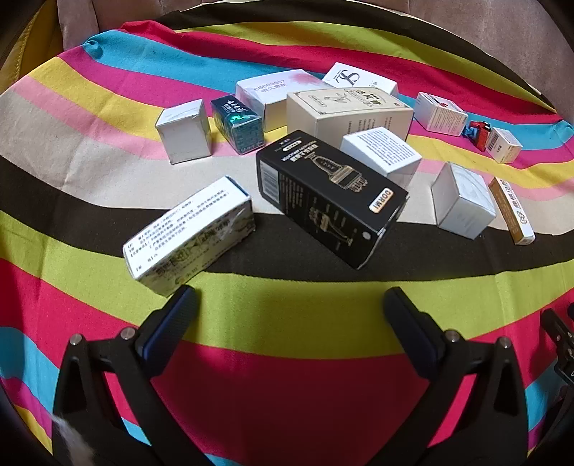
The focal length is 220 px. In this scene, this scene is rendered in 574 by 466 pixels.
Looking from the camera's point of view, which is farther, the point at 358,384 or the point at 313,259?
the point at 313,259

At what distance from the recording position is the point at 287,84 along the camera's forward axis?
0.192 m

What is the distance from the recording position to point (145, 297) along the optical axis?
0.109 m

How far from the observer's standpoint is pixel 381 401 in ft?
0.259

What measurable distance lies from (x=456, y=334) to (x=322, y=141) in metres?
0.125

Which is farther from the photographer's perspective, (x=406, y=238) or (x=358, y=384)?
(x=406, y=238)

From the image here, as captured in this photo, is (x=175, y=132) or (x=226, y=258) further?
(x=175, y=132)

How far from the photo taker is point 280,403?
3.20 inches

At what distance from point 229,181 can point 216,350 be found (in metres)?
0.090

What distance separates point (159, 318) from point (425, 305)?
0.139 meters

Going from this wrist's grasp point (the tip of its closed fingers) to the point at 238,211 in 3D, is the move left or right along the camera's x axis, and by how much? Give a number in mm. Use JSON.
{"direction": "left", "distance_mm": 26}

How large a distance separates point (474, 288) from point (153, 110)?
0.339m

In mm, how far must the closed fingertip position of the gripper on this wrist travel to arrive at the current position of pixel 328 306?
30

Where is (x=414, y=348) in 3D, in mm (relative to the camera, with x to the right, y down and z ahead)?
(51, 51, 71)

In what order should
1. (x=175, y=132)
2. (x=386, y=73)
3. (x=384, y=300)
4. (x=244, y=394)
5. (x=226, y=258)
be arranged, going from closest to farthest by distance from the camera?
(x=244, y=394) < (x=384, y=300) < (x=226, y=258) < (x=175, y=132) < (x=386, y=73)

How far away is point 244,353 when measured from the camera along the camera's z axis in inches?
3.77

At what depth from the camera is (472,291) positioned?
109 mm

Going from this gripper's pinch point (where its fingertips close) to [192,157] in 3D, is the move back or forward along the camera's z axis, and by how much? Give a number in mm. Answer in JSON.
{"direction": "forward", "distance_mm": 46}

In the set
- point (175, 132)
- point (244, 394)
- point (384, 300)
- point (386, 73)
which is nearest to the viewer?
point (244, 394)

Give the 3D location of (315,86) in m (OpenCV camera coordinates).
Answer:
(0.026, -0.145, 0.196)

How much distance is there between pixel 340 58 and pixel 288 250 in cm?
27.9

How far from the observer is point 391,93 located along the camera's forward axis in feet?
0.626

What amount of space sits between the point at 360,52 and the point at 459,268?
29.5cm

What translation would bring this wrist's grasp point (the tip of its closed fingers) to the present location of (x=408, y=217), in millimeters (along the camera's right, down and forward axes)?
(86, -41, 13)

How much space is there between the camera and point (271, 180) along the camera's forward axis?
128 mm

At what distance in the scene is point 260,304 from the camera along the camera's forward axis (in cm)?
11.1

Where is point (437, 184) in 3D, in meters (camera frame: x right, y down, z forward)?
(0.120, -0.034, 0.149)
